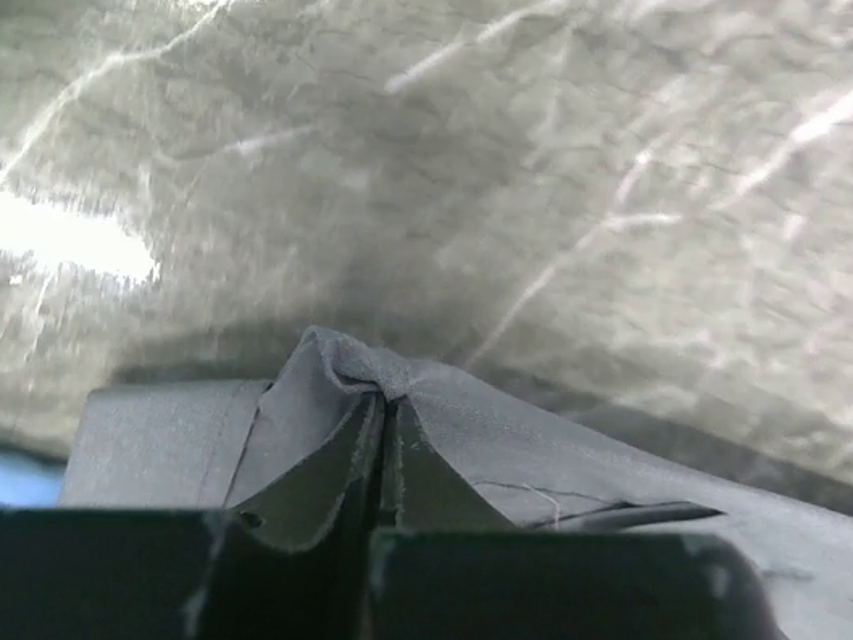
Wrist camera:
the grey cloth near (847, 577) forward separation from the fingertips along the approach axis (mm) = 15
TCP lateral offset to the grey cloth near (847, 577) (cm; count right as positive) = 20
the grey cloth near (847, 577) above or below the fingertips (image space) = below
